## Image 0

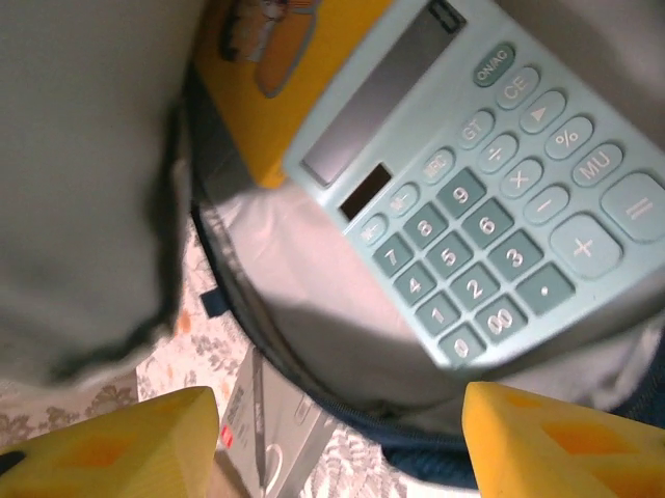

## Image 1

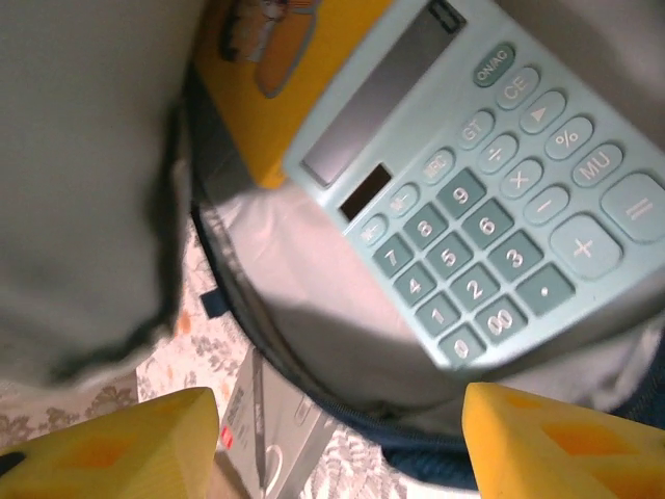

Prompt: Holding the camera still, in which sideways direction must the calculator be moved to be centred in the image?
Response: Left

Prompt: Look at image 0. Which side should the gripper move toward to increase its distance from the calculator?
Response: Left

